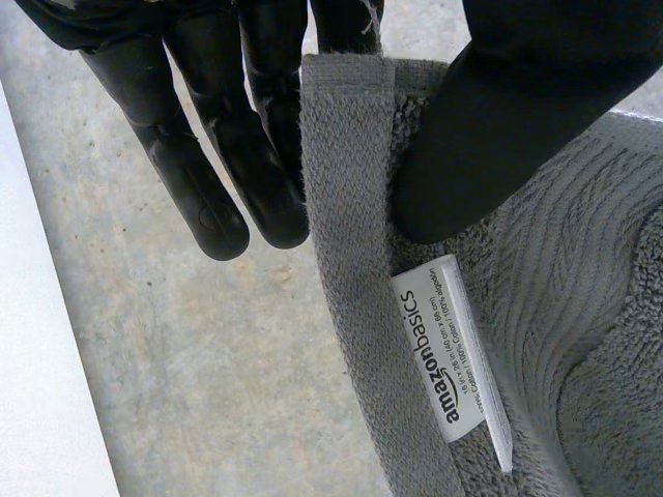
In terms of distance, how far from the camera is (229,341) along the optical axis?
612 millimetres

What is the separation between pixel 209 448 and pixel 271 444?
9.0 centimetres

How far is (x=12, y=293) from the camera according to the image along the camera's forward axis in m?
0.57

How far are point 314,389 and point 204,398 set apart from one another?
0.16m

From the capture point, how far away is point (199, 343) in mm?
609

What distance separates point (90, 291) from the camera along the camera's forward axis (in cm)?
60.8

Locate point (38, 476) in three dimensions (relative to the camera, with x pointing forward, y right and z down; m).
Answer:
(0.496, -0.360, 0.276)

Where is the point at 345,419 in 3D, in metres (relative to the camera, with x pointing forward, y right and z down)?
(0.607, 0.019, 0.251)

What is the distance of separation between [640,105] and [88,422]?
1.02 m

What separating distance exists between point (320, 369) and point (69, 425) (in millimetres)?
349

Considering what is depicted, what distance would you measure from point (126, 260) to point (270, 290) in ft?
0.74

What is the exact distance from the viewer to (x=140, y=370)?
59.8cm

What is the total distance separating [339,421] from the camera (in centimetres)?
60.6

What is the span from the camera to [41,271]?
1.915 ft

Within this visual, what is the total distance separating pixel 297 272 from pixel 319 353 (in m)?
0.13

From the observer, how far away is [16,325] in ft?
1.84

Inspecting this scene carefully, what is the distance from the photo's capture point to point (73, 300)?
60.3cm

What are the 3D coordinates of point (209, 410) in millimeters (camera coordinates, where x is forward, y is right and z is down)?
(597, -181, 234)
